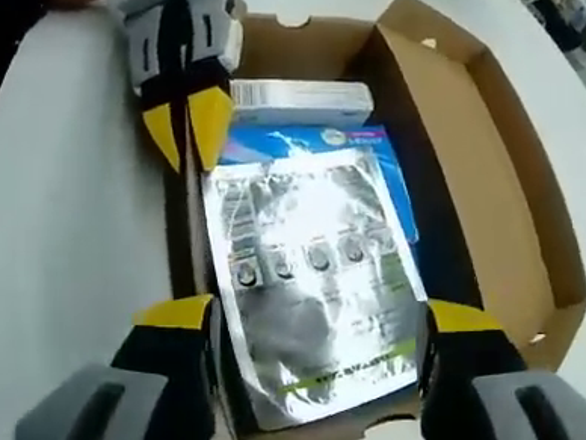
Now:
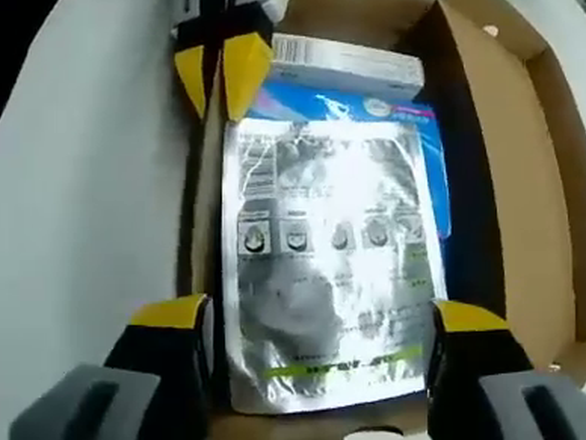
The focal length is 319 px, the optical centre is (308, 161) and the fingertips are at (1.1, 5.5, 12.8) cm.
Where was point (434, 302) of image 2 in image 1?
[425, 306]
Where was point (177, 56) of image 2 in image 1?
[145, 115]
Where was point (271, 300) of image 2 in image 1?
[272, 325]
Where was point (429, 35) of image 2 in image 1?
[372, 59]
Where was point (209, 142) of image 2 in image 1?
[191, 194]
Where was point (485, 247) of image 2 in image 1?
[450, 241]
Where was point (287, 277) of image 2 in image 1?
[282, 303]
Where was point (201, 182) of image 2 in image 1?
[191, 231]
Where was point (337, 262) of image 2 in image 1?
[323, 282]
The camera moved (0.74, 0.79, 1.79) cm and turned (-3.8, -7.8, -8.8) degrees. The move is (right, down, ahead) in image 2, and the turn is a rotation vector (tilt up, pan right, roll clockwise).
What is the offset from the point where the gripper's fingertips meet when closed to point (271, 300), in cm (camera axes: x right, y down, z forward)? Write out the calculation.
Same point in image 1: (272, 325)
Lens distortion: too large to triangulate
Depth ≈ 14.2 cm
Right of the camera ≈ -1.8 cm
Down from the camera ≈ 6.7 cm
Offset = (right, down, depth) - fingertips = (-1.8, 6.7, 14.2) - (1.1, 5.5, 12.8) = (-2.9, 1.2, 1.4) cm
Would the fingertips close on that exact spot? maybe
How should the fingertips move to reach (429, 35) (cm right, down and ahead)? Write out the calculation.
Same point in image 1: (372, 59)
Lens distortion: too large to triangulate
Depth ≈ 22.3 cm
Right of the camera ≈ 9.5 cm
Down from the camera ≈ -9.9 cm
Offset = (right, down, depth) - fingertips = (9.5, -9.9, 22.3) - (1.1, 5.5, 12.8) = (8.4, -15.4, 9.5) cm
Would the fingertips close on that exact spot? no
